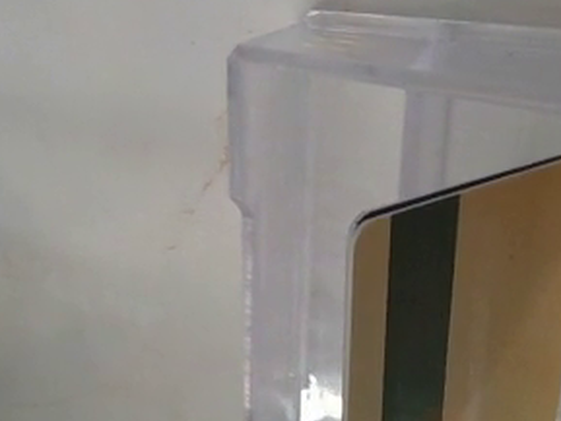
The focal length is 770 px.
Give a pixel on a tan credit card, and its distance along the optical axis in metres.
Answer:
(495,348), 0.111 metres

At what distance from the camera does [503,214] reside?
10.4 cm

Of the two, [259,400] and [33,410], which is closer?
[259,400]

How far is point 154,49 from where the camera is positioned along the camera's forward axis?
0.603ft

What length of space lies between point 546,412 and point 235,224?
8.5 centimetres

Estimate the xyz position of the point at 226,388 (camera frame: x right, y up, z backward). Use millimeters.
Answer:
(-14, -47, -199)

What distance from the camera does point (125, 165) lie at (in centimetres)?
20.0

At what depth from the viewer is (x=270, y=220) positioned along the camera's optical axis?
17.6 centimetres

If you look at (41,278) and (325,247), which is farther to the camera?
(41,278)

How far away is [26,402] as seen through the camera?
257 millimetres

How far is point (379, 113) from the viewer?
15.3 centimetres

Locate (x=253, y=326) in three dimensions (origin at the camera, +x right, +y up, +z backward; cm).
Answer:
(-0.6, -2.9, -18.8)

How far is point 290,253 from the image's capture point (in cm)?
17.5

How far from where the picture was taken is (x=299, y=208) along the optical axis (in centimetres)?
17.1

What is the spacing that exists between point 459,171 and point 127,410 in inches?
5.17

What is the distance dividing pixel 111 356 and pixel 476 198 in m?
0.15

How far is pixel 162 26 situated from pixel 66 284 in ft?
0.28

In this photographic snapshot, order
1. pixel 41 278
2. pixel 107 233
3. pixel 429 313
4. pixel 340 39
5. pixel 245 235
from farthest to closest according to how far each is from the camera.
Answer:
pixel 41 278, pixel 107 233, pixel 245 235, pixel 340 39, pixel 429 313
